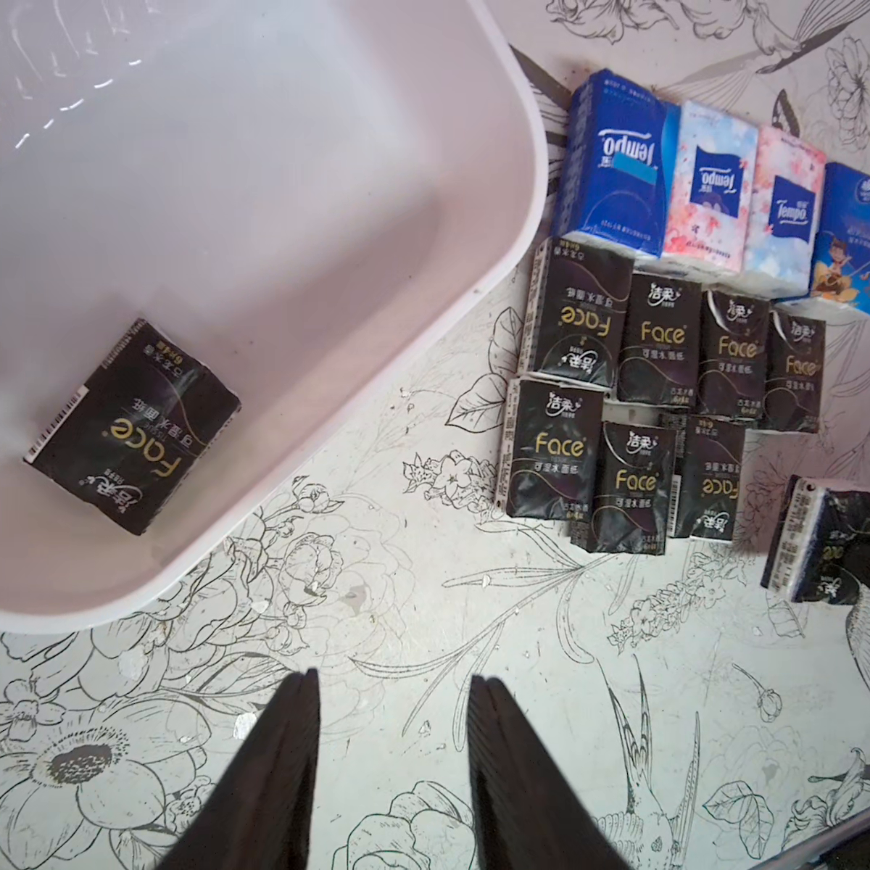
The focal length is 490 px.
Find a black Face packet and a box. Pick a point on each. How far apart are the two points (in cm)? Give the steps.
Black Face packet: pixel (576, 303), depth ≈ 23.3 cm
Box: pixel (620, 158), depth ≈ 22.8 cm
Difference across the image ≈ 6.5 cm
Depth difference = 23.3 − 22.8 = 0.5 cm
Straight-line distance = √(difference across the image² + depth difference²) = √(6.5² + 0.5²) = 6.5 cm
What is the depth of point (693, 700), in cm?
29.6
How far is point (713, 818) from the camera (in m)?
0.304
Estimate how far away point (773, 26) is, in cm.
28.8
